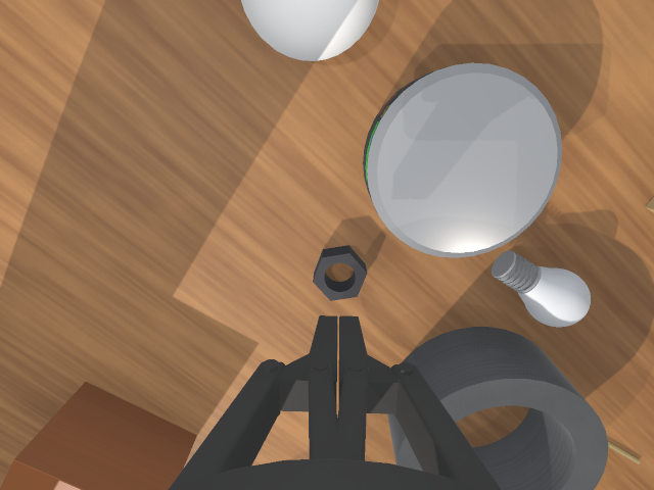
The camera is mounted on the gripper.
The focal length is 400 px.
Query: Tell me which of the can seen at (462, 159) and the nut seen at (343, 286) is more distant from the lens.
Result: The nut sits farther back.
Query: Tell me which of the point at (629, 286) and the point at (446, 134) is more distant from the lens.
Result: The point at (629, 286) sits farther back.
Query: Tell me which of the point at (416, 353) and the point at (506, 46) is more distant from the lens.
Result: The point at (416, 353) sits farther back.
